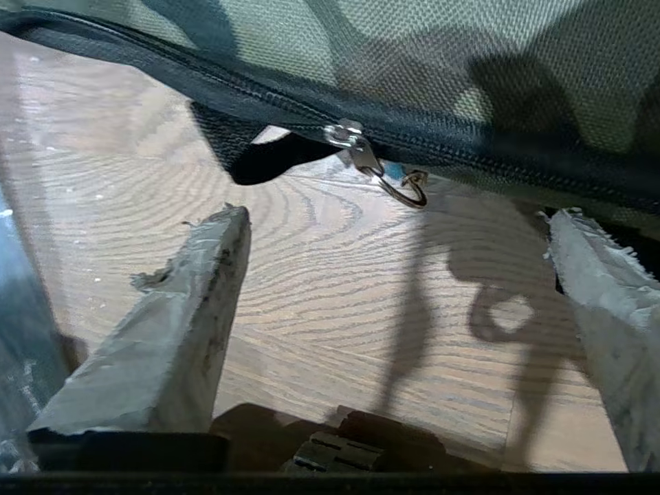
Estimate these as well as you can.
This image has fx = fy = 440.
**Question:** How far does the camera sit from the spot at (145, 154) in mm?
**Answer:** About 376 millimeters.

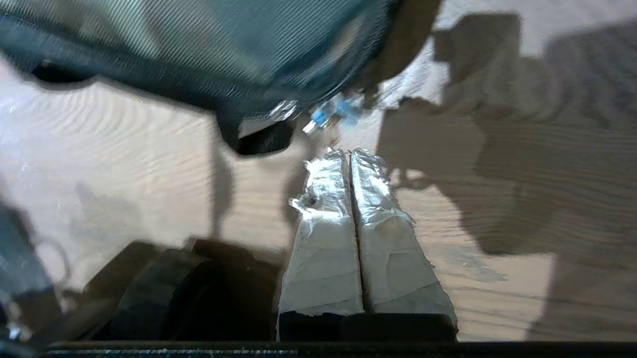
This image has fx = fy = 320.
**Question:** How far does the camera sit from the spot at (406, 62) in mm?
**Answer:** About 277 millimeters.

